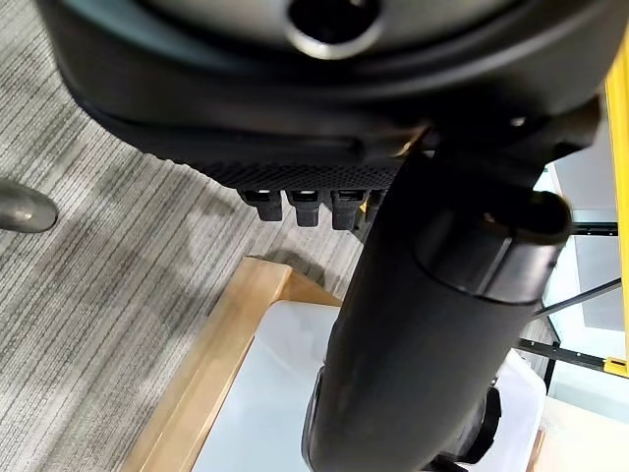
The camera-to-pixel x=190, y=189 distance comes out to 54.8 cm.
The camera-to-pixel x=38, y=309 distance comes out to 42.9 cm.
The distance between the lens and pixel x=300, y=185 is 9.8 cm.
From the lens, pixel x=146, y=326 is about 52.3 cm away.
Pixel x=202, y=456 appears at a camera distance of 43.1 cm.
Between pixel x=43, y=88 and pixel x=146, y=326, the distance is 38.8 cm.
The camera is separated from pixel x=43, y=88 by 41.2 cm.
